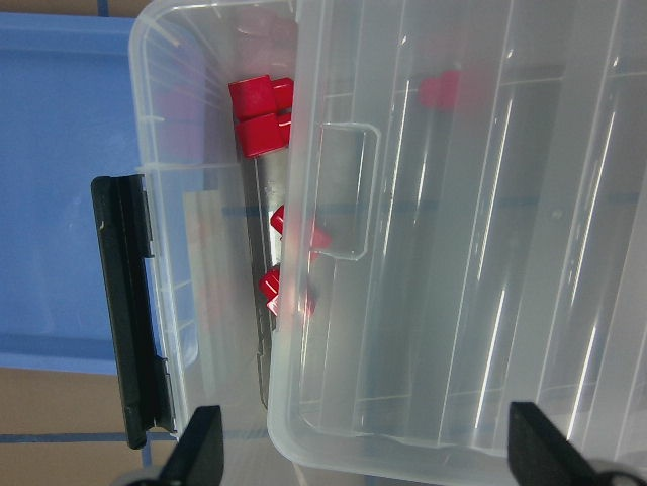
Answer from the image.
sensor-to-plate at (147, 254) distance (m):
no plate visible
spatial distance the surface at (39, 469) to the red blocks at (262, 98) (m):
0.463
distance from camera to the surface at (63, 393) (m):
0.493
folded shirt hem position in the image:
folded shirt hem not visible
